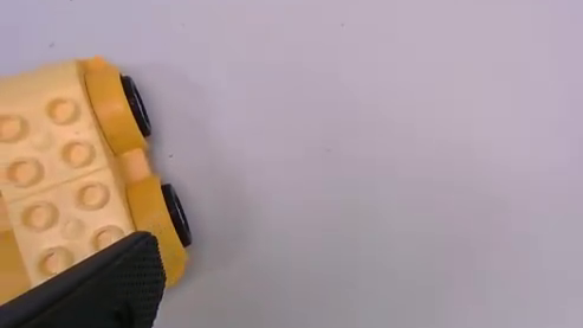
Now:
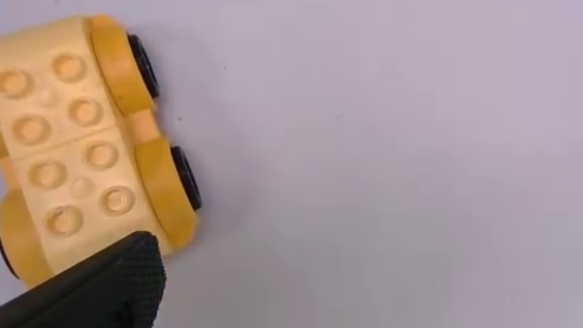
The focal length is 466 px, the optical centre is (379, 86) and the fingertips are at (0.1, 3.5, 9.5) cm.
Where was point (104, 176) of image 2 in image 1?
[95, 216]
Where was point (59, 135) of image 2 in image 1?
[52, 177]
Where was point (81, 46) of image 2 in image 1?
[74, 89]
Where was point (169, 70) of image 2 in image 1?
[161, 109]
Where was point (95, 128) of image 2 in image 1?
[87, 169]
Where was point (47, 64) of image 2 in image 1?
[42, 108]
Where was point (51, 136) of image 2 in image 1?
[44, 178]
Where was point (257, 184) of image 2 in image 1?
[248, 218]
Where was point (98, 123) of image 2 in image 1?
[90, 164]
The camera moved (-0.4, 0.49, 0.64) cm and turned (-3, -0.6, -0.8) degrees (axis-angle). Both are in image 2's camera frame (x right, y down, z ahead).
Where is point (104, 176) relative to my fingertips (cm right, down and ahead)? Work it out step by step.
Match in image 1: (95, 216)
Lens distortion: small
With the camera's turn undone = (95, 216) rotated by (3, 0.6, 0.8) degrees = (104, 185)
Shift in y = 185 - 176 = 9 px, too small to triangulate
Estimated depth ≈ 15.3 cm
Right of the camera = (x - centre x) × depth / focal length = (104 - 379) × 15.3 / 466 = -9.0 cm
Down from the camera = (y - centre y) × depth / focal length = (176 - 86) × 15.3 / 466 = 3.0 cm
Offset = (right, down, depth) - fingertips = (-9.0, 3.0, 15.3) - (0.1, 3.5, 9.5) = (-9.1, -0.5, 5.8) cm
Between the fingers? no
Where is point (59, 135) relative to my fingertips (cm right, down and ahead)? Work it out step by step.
Match in image 1: (52, 177)
Lens distortion: small
With the camera's turn undone = (52, 177) rotated by (3, 0.6, 0.8) degrees = (61, 147)
Shift in y = 147 - 135 = 12 px
Pixels from centre = 147 - 86 = 61 px
Depth = (focal length × move down - pixels from centre × move ahead) / shift = (466 × 0.49 - 61 × 0.64) / 12 = (228.34 - 39.04) / 12 = 189.3 / 12 = 15.8 cm
Right of the camera ≈ -11.0 cm
Down from the camera ≈ 1.7 cm
Offset = (right, down, depth) - fingertips = (-11.0, 1.7, 15.8) - (0.1, 3.5, 9.5) = (-11.1, -1.8, 6.3) cm
Between the fingers? no
